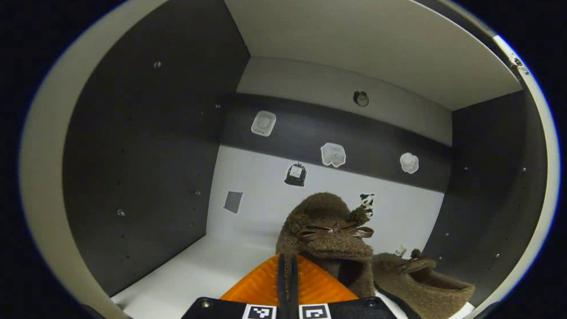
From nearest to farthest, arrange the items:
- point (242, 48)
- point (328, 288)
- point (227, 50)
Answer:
point (328, 288) < point (227, 50) < point (242, 48)

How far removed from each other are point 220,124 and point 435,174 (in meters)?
0.431

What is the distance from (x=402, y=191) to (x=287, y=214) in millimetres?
221

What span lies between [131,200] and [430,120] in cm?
50.6

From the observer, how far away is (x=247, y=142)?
30.6 cm

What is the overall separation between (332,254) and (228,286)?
0.542ft

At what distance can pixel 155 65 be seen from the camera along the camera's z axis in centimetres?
11.3

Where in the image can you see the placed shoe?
(422, 292)

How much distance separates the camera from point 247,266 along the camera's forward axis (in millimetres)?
241

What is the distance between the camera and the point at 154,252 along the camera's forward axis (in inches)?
6.12

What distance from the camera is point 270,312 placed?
5.0 centimetres

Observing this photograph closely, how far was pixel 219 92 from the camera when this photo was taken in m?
0.257

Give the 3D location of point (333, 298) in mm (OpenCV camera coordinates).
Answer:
(26, 81, 66)

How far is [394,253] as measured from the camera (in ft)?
0.903

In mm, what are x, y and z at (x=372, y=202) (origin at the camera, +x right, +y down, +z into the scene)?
(159, 85, 290)

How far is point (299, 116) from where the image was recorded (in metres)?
0.304

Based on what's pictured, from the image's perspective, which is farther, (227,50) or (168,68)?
(227,50)

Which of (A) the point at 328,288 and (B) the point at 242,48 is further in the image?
(B) the point at 242,48
